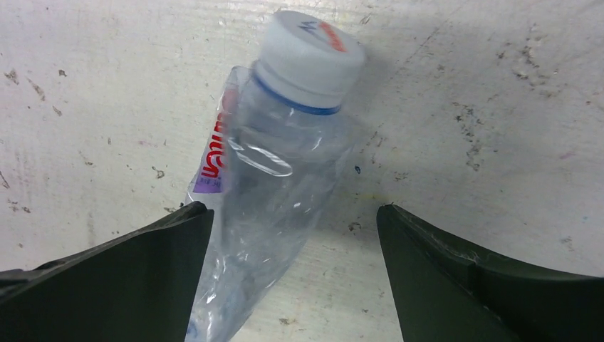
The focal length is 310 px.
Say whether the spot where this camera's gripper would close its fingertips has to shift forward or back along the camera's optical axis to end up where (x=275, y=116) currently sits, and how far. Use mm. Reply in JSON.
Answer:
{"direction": "back", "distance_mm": 20}

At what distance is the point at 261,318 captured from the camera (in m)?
0.195

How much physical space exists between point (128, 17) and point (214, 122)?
0.202 ft

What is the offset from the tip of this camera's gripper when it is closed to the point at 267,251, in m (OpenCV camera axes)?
(-0.013, 0.023, 0.008)

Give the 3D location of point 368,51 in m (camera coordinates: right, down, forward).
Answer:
(0.029, -0.050, 0.128)

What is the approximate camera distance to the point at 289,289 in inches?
7.17

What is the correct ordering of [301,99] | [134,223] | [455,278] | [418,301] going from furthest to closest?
[134,223] > [301,99] > [418,301] > [455,278]

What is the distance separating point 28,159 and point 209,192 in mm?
133

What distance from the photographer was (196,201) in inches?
5.75

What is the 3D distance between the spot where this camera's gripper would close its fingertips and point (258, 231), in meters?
0.020

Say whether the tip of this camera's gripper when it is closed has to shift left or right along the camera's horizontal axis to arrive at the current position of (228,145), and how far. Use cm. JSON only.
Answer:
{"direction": "left", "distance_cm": 2.7}

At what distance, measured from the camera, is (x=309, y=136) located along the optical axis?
0.436ft

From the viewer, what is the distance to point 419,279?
10.0 centimetres

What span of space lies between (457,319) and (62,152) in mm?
210

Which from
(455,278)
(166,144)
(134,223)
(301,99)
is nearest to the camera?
(455,278)

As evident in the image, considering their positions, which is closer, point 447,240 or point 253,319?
point 447,240

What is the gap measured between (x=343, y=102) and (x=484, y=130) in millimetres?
61

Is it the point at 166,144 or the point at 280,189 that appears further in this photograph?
the point at 166,144

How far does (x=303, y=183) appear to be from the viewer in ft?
0.462

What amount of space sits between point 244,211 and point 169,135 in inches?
2.31

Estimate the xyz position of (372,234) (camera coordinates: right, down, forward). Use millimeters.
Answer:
(37, 32, 158)

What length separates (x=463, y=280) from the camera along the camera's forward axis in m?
0.074

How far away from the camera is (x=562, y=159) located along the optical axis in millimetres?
128

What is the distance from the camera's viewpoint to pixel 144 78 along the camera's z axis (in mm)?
152

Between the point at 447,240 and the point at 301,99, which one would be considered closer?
the point at 447,240

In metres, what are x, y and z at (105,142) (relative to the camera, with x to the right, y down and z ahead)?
(-0.107, -0.016, 0.170)

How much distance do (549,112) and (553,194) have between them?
3.7cm
